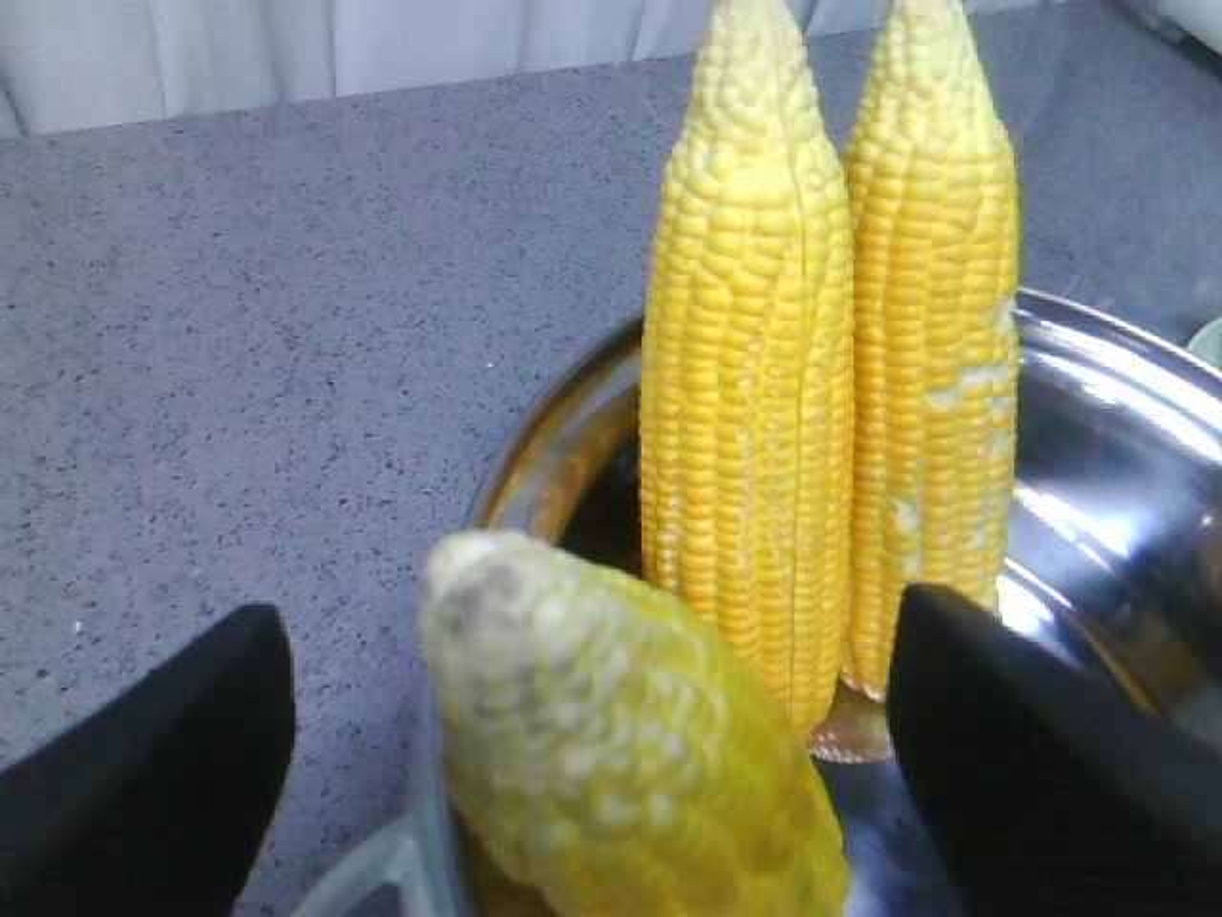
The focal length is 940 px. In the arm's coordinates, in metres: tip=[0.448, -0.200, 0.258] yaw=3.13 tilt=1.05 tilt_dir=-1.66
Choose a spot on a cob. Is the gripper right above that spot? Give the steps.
Cob: pixel (631, 772)
Where the gripper would land: (592, 656)
Error right in the image ≈ 0.003 m
Error up in the image ≈ -0.017 m
Image right, in the arm's axes = (cos(yaw), sin(yaw)) = (cos(3.13), sin(3.13)) = (-1.000, 0.012)
Image up, in the arm's axes = (-sin(yaw), cos(yaw)) = (-0.012, -1.000)
Move = error right × image right + error up × image up = 0.003 × (-1.000, 0.012) + (-0.017) × (-0.012, -1.000) = (-0.003, 0.017) m
Goal = tip + move = (0.448, -0.200) + (-0.003, 0.017) = (0.445, -0.183) m
Length of the move = √((-0.003)² + 0.017²) = 0.017 m
Lined up (within 0.02 m)? 0.017 < 0.02, so yes
